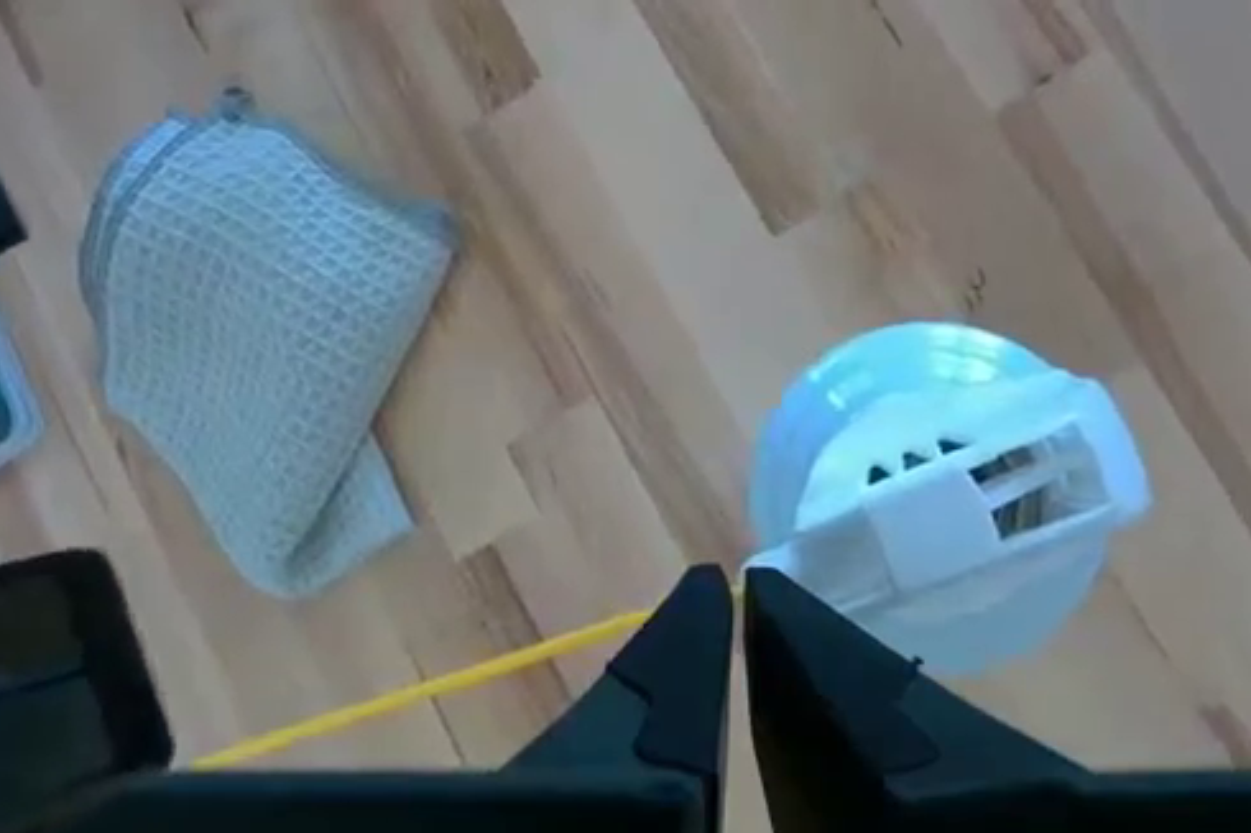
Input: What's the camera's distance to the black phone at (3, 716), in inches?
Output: I'd estimate 8.3 in.
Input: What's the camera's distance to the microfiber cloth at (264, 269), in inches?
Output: I'd estimate 12.2 in.
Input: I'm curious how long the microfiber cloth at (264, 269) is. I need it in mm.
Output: I'd guess 172 mm.
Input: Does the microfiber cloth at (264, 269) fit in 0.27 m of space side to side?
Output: yep
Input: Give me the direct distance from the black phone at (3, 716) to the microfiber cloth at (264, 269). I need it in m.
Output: Looks like 0.171 m.
